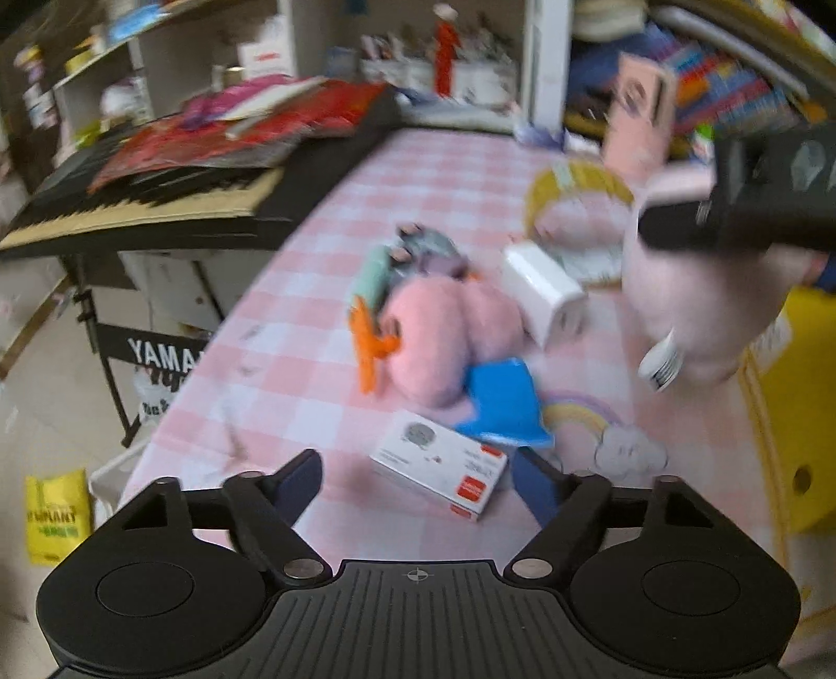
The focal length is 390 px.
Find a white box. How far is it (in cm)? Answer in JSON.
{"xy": [439, 464], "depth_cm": 16.6}
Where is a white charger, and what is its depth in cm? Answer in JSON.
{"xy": [543, 292], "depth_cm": 20.2}
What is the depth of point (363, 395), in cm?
20.8
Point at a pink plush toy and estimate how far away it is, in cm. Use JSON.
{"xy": [449, 334], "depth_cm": 18.0}
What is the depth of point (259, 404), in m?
0.205
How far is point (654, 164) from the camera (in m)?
0.381
